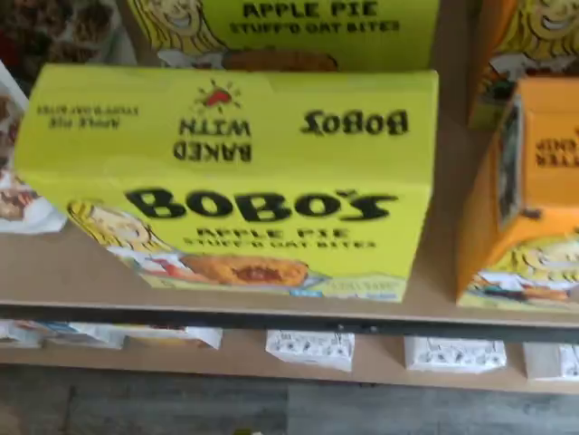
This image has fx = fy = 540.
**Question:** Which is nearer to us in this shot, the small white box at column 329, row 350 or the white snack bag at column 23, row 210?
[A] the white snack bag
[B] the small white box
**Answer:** [A]

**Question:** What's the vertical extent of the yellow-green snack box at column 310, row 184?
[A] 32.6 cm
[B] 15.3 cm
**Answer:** [B]

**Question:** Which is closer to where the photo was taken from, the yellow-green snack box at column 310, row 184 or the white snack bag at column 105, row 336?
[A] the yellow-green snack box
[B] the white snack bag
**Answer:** [A]

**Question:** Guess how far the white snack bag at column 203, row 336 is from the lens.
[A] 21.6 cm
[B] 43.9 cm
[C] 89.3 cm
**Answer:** [C]

